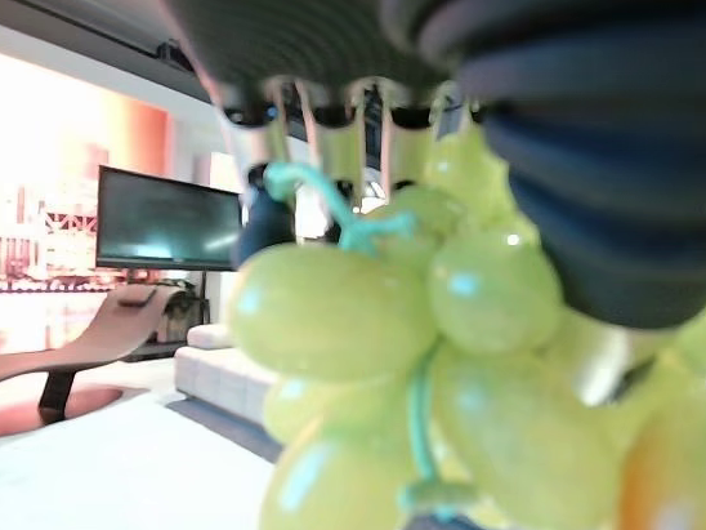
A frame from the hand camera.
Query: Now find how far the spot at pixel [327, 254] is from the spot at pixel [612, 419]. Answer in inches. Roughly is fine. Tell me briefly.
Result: Somewhere around 2 in.
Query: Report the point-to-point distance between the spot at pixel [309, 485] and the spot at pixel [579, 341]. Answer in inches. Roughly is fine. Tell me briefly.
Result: roughly 2 in
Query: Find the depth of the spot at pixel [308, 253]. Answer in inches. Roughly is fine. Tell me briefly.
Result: 3 in, roughly.
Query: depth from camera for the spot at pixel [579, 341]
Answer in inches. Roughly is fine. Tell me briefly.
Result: 2 in from the camera.
